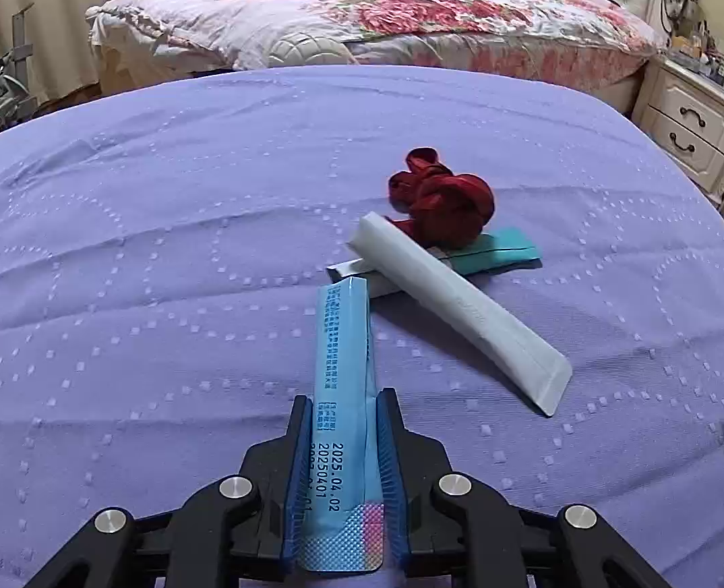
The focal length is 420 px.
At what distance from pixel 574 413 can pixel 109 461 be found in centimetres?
15.7

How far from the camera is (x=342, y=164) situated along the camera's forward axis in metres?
0.219

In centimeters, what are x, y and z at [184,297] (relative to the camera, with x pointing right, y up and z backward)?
(-7.0, -0.1, -15.4)

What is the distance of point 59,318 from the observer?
0.143 m

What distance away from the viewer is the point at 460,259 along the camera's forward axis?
163mm

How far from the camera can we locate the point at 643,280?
0.559 ft

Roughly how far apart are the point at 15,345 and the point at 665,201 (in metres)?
0.376

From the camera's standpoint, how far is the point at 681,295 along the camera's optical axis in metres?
0.165

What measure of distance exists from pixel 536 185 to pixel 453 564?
20.5cm

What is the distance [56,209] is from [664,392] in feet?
1.058

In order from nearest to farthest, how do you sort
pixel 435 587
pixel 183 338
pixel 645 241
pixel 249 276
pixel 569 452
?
pixel 435 587, pixel 569 452, pixel 183 338, pixel 249 276, pixel 645 241

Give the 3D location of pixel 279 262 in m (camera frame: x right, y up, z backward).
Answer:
(-0.034, 0.013, -0.168)

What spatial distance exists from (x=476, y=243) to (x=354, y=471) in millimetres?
107

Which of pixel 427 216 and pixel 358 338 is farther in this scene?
pixel 427 216

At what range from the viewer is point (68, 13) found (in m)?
1.526

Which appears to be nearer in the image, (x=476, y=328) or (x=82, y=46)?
(x=476, y=328)

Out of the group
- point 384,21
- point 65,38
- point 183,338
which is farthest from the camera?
point 65,38

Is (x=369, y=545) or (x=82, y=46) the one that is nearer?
(x=369, y=545)

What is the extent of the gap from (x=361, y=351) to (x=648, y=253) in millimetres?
171

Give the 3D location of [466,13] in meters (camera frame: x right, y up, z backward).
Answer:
(0.196, 0.511, -0.611)

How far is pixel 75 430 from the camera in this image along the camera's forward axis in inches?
4.41

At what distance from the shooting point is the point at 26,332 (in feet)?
0.448

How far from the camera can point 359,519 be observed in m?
0.099
